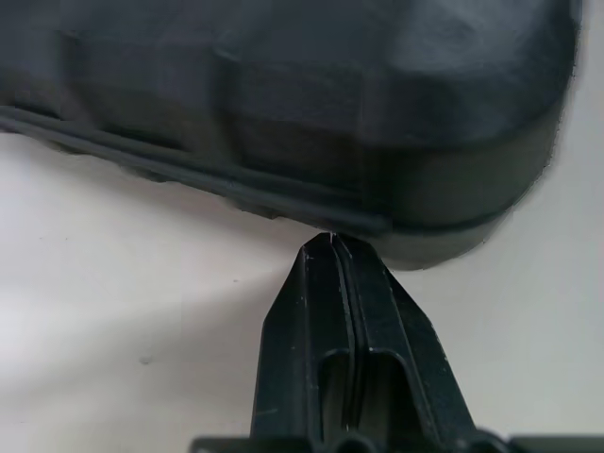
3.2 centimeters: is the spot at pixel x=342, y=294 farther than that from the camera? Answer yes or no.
yes
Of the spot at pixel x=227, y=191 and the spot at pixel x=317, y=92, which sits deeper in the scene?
the spot at pixel x=227, y=191
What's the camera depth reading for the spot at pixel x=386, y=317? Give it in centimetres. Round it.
6 centimeters
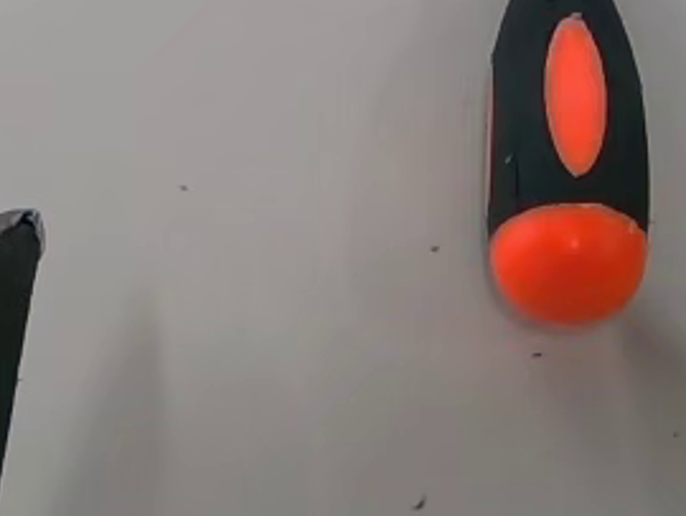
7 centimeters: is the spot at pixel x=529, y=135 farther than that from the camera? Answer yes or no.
yes
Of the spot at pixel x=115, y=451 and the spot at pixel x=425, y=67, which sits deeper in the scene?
the spot at pixel x=425, y=67
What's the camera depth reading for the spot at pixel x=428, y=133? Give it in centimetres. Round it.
16 centimeters
